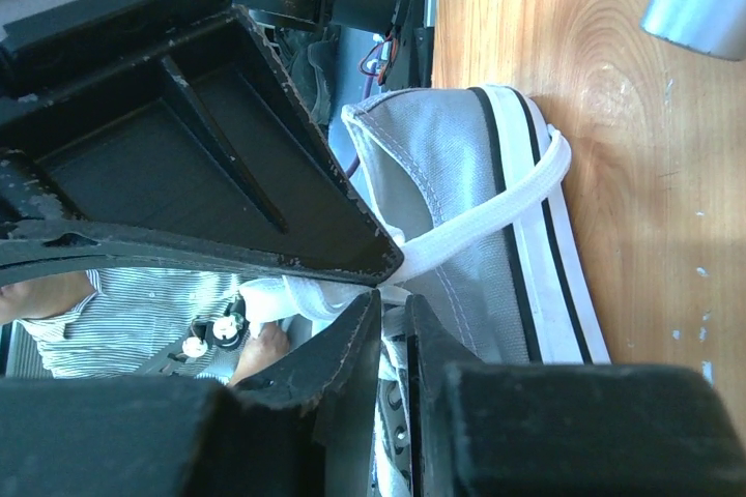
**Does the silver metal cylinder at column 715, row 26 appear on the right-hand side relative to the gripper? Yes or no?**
yes

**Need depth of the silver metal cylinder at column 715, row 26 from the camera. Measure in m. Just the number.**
0.093

